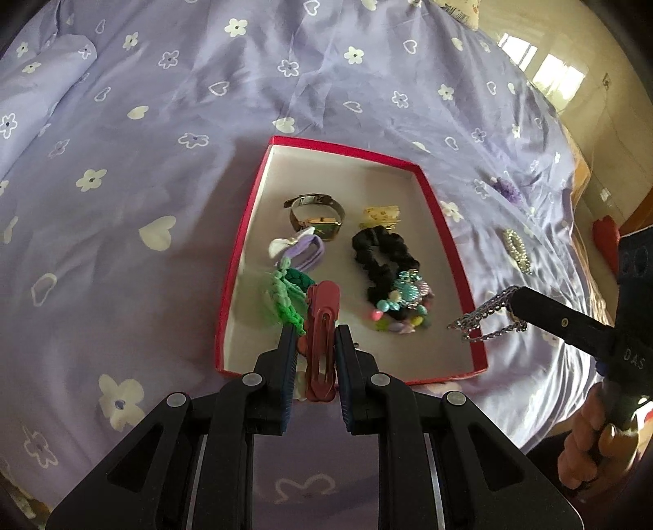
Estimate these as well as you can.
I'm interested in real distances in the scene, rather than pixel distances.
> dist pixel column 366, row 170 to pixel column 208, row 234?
0.226 metres
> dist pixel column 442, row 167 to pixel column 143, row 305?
0.467 metres
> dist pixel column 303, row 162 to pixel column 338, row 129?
0.115 metres
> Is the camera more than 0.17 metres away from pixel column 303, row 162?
yes
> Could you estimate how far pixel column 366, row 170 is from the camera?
0.323 metres
